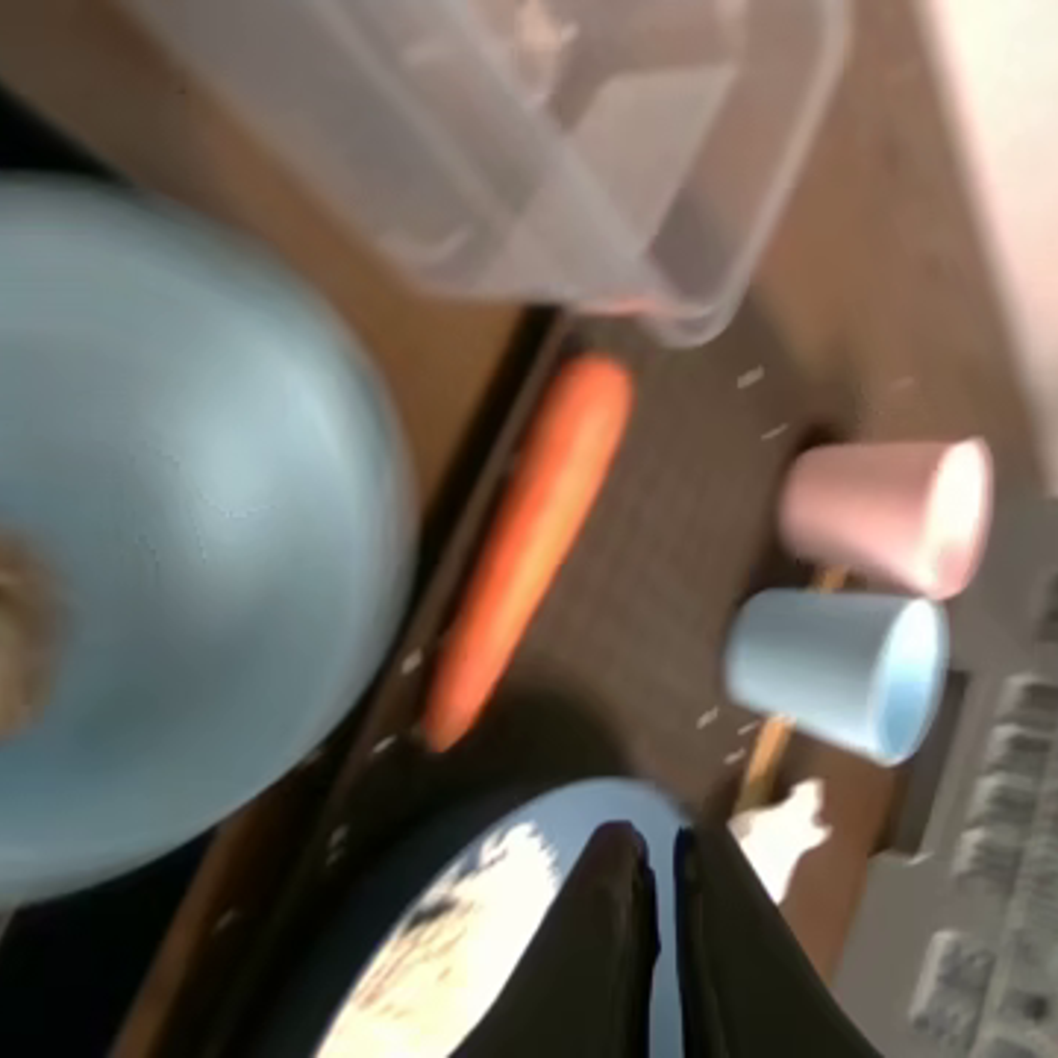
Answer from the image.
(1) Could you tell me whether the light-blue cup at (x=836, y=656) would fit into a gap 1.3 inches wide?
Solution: Nope
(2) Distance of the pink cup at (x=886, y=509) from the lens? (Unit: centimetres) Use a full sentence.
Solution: The distance between the lens and the pink cup at (x=886, y=509) is 44.5 centimetres.
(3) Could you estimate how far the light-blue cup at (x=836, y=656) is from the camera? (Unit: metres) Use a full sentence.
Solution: The distance between the lens and the light-blue cup at (x=836, y=656) is 0.422 metres.
